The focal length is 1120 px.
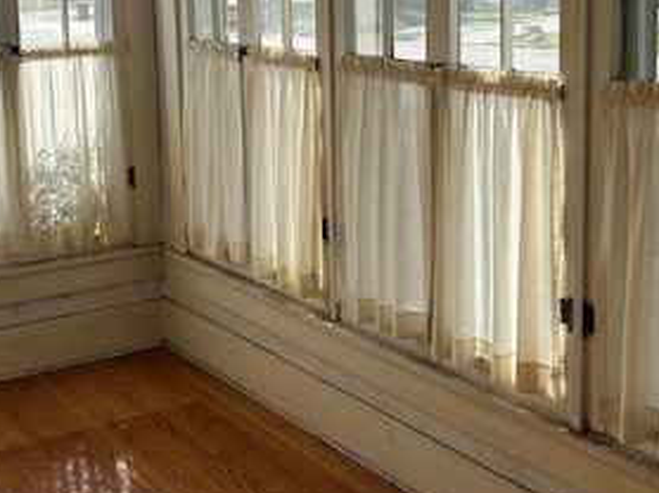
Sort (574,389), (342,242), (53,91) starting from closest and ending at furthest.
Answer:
(574,389)
(342,242)
(53,91)

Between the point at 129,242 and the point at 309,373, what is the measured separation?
1.20 meters

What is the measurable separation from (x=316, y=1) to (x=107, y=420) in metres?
1.72

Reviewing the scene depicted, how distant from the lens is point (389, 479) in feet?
11.8

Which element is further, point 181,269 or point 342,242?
point 181,269

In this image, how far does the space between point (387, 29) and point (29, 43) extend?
1652 millimetres

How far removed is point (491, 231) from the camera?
305 centimetres

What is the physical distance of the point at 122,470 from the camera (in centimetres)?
372

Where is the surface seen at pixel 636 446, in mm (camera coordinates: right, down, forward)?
(724, 470, 2769)

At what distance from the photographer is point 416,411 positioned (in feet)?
11.3

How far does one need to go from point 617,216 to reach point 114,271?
2.54 m

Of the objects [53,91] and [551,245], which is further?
[53,91]

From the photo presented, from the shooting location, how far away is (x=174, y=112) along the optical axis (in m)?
4.54

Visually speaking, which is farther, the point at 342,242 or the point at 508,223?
the point at 342,242

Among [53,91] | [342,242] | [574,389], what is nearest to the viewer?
[574,389]

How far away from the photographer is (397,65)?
10.7 ft

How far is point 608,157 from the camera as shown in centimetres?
268

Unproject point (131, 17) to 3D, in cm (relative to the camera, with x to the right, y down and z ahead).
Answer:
(-81, -94, 448)

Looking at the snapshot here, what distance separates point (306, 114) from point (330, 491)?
3.95 feet

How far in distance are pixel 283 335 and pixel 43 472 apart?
95 centimetres

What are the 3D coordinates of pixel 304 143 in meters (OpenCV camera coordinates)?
(-0.08, -0.35, 3.73)

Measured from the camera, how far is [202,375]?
454 centimetres

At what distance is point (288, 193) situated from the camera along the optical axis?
3.88 m
